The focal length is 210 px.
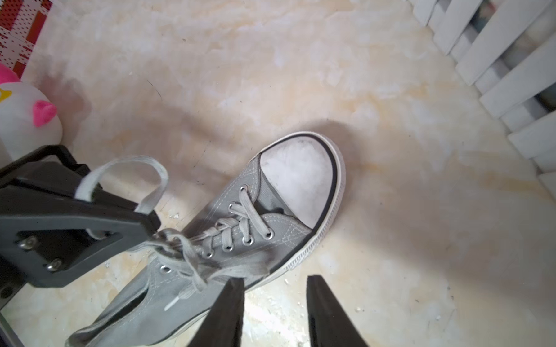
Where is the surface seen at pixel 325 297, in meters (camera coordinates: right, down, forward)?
(0.018, 0.045, 0.082)

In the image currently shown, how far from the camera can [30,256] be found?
0.12 meters

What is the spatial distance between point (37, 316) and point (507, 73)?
1.833ft

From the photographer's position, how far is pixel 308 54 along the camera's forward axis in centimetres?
22.3

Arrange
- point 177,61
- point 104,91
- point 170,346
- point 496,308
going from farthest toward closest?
1. point 104,91
2. point 177,61
3. point 170,346
4. point 496,308

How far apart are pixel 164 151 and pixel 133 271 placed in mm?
139

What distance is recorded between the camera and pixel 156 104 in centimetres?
28.1

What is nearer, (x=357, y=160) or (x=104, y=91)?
(x=357, y=160)

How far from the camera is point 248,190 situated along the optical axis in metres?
0.17

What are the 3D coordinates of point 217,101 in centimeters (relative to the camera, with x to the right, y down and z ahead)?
(-7.4, -8.1, 24.9)

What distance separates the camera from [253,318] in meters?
0.19

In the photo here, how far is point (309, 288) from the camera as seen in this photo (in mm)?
92

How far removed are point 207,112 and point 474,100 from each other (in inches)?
9.99

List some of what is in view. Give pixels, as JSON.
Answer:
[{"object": "laces", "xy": [246, 224]}]

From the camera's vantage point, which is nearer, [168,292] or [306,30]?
[168,292]

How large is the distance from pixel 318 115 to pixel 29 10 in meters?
0.69

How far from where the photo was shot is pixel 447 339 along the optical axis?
149mm

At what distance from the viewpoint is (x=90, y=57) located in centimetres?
35.1
